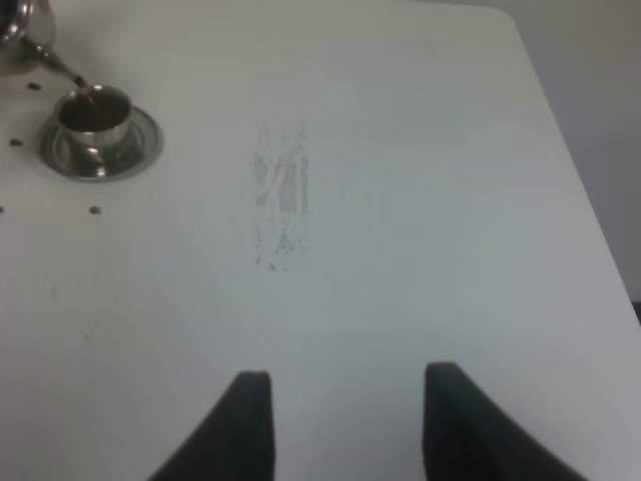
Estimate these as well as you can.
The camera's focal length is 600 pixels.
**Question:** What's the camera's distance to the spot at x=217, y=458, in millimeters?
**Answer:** 84 millimeters

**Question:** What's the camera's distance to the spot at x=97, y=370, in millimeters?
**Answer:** 374 millimeters

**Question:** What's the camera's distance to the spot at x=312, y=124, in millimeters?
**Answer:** 544 millimeters

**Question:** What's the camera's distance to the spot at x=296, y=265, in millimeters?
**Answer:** 440 millimeters

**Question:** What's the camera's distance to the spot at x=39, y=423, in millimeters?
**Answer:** 350 millimeters

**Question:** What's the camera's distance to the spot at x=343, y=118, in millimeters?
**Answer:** 553 millimeters

